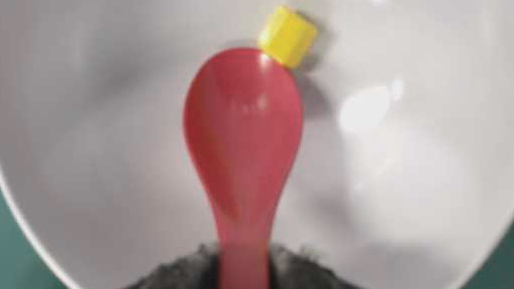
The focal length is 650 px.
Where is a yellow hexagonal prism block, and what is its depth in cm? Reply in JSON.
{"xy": [287, 34], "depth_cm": 21.1}
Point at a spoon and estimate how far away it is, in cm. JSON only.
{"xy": [240, 141], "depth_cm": 17.6}
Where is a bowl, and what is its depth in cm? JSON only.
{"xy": [438, 183], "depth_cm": 19.7}
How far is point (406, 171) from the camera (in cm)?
21.0
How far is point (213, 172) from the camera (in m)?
0.173
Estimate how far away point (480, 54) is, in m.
0.181
